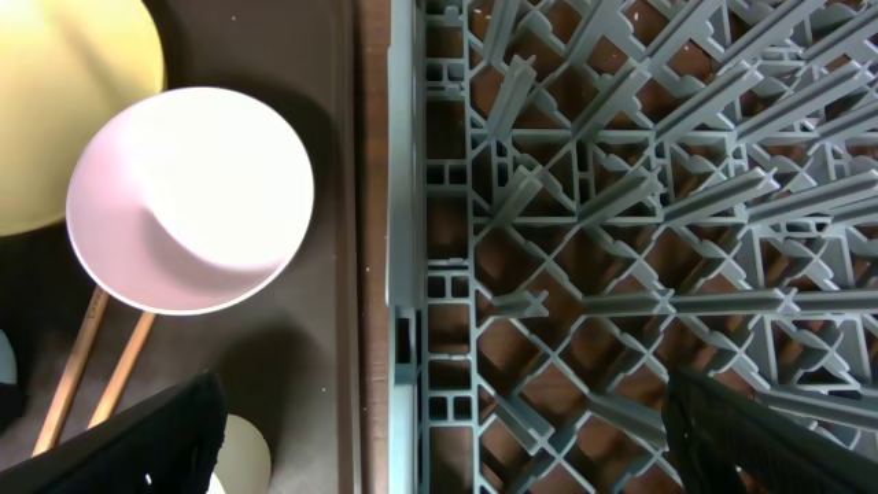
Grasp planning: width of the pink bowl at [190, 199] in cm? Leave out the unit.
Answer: 11.6
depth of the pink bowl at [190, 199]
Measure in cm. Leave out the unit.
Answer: 26.0
